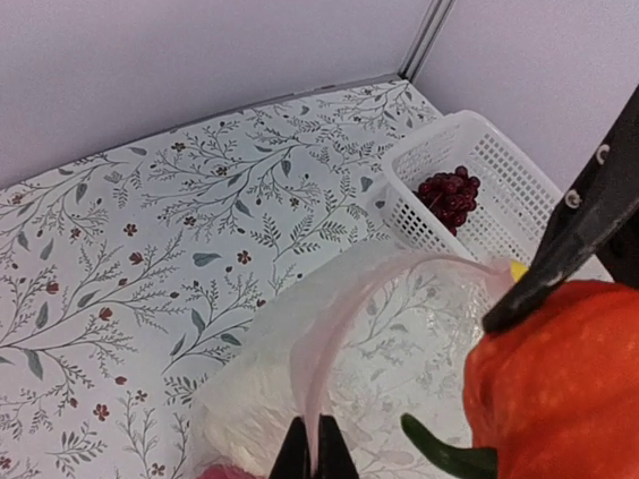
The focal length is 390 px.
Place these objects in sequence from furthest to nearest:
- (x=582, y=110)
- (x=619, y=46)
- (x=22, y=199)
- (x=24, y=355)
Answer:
(x=582, y=110) > (x=619, y=46) > (x=22, y=199) > (x=24, y=355)

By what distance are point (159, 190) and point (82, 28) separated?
8.84 inches

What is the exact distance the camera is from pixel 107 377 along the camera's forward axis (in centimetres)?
33.4

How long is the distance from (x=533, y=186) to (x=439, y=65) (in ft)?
1.137

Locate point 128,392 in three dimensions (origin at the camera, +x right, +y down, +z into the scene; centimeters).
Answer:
(-19.0, 15.3, 33.3)

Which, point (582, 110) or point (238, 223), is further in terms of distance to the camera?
point (582, 110)

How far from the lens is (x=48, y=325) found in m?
0.339

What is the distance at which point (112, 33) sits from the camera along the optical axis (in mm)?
357

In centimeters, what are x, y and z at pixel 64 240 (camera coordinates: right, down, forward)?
(-30.4, 0.2, 39.2)

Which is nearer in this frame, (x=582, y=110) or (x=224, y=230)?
(x=224, y=230)

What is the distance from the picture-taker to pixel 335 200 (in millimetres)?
526

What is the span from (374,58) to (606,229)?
0.720m

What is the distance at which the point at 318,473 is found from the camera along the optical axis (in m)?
0.073

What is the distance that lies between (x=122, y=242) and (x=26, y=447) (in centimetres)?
25.7

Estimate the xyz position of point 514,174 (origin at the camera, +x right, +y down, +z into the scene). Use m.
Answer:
(0.312, -0.102, 0.558)

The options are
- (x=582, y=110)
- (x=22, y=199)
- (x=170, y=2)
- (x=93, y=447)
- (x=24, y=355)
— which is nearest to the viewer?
(x=93, y=447)

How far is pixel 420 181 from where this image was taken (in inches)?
22.24

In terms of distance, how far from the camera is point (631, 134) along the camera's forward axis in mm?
72

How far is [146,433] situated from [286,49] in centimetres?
54.9

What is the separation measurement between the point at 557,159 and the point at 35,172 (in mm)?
846

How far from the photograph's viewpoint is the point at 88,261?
38.9cm

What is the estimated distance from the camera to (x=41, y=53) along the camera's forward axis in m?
0.315

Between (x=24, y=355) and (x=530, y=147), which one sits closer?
(x=24, y=355)
